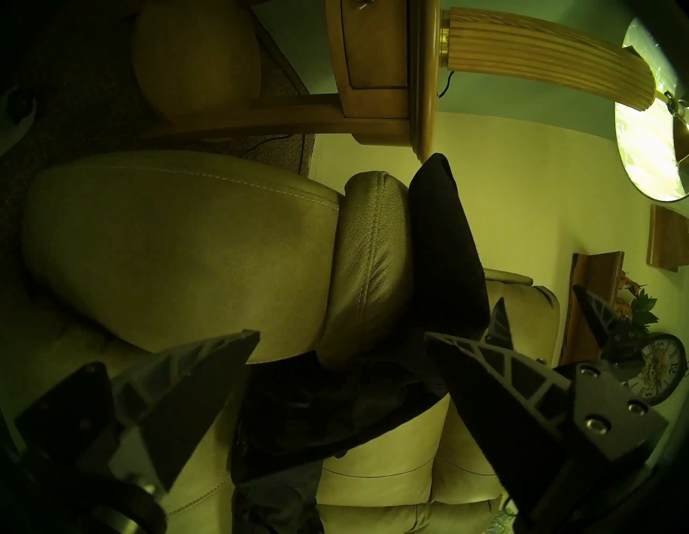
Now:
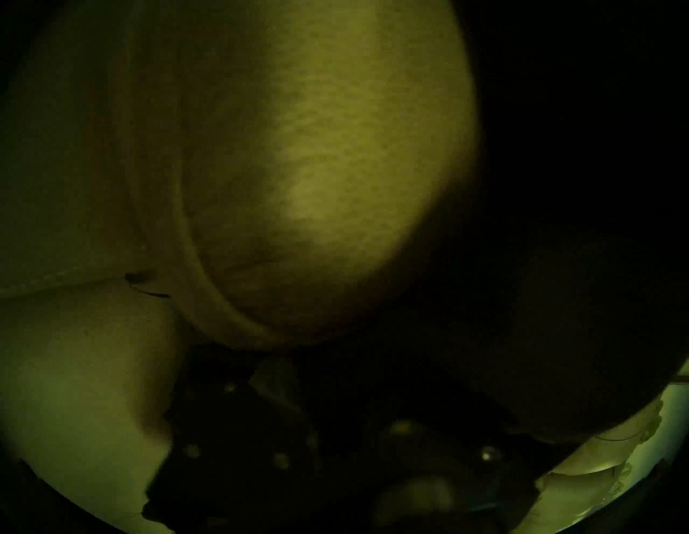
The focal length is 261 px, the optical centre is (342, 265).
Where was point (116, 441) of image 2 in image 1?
[212, 440]
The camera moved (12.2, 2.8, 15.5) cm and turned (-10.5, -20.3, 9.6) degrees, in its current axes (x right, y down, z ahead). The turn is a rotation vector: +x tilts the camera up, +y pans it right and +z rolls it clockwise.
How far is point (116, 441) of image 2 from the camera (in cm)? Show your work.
Same point in image 1: (212, 440)
Lens distortion: too large to triangulate
Depth ~ 11.8 cm
